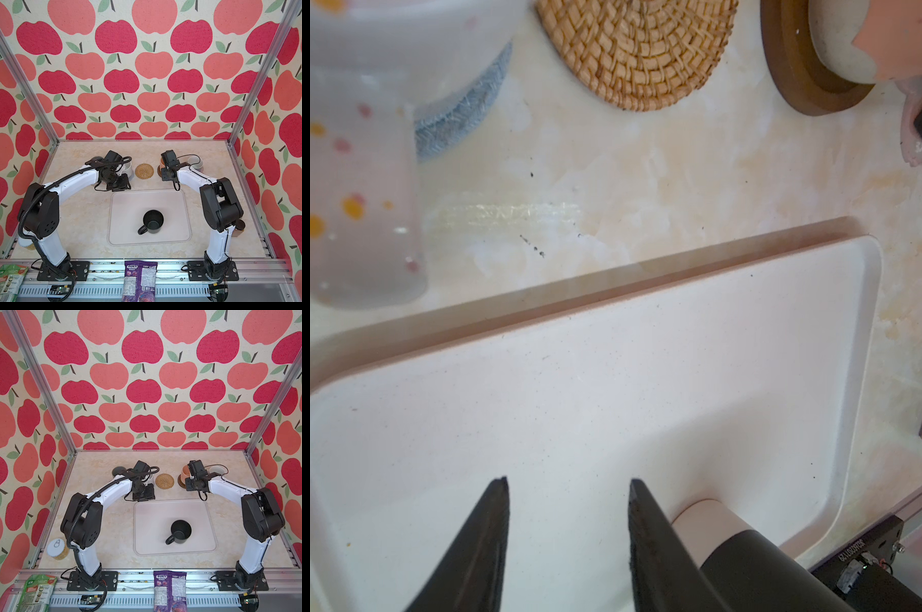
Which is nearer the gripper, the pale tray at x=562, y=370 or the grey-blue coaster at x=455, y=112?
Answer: The pale tray
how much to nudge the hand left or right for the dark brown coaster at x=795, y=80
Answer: Right: 122 mm
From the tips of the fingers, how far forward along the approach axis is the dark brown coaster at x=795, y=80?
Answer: 152 mm
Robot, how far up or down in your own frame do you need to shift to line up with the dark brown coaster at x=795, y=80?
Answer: Up: 104 mm
